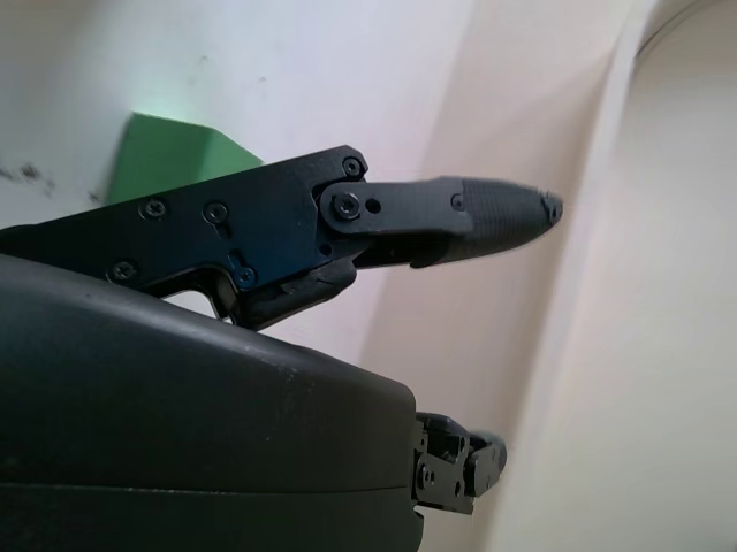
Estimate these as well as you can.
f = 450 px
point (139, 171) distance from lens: 21.0 centimeters.
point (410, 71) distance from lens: 53.2 centimeters.
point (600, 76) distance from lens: 67.0 centimeters.
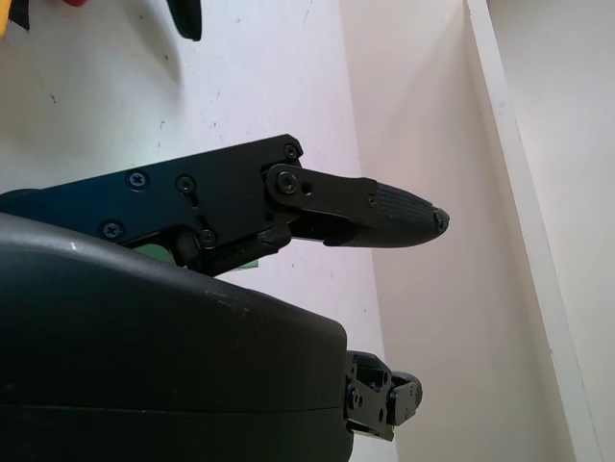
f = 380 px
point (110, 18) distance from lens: 20.6 centimeters.
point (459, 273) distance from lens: 57.9 centimeters.
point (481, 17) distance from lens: 59.2 centimeters.
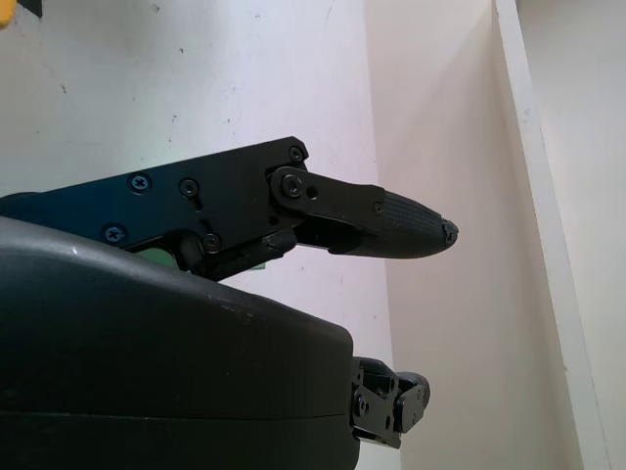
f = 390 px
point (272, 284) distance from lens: 31.0 centimeters.
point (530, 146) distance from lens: 53.0 centimeters.
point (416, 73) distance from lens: 68.1 centimeters.
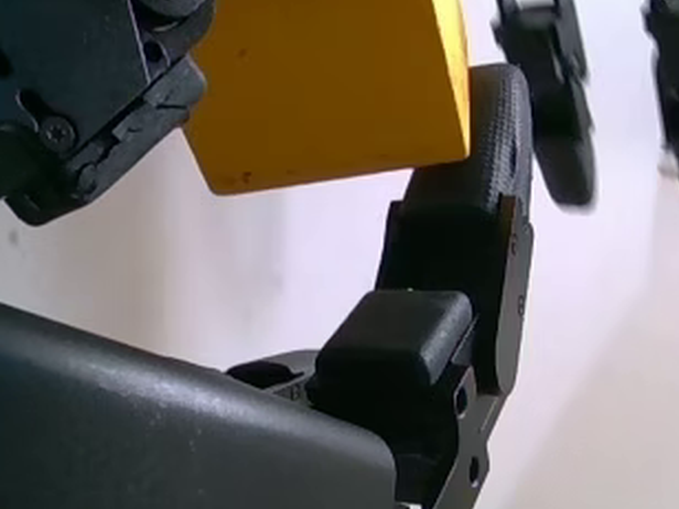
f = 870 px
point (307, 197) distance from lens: 35.0 centimeters.
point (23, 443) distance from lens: 6.2 centimeters.
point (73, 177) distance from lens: 8.2 centimeters.
